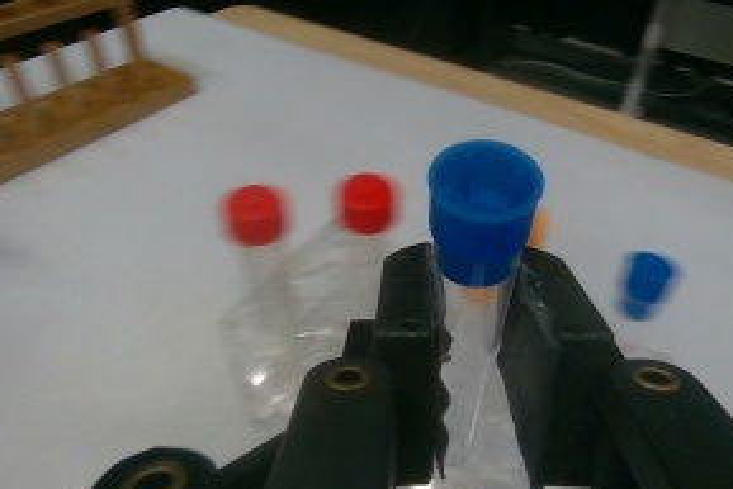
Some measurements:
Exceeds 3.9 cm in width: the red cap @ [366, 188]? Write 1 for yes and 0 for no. 0
